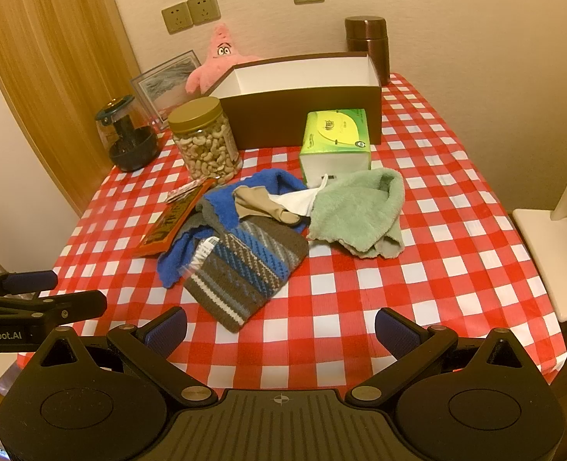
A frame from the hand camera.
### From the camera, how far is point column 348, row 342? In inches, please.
10.9

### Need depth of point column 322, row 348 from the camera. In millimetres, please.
278

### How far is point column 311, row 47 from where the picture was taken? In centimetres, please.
73.1

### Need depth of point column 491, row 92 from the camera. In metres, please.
0.741

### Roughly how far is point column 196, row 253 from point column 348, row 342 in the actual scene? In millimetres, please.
218

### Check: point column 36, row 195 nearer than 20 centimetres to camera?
Nope.

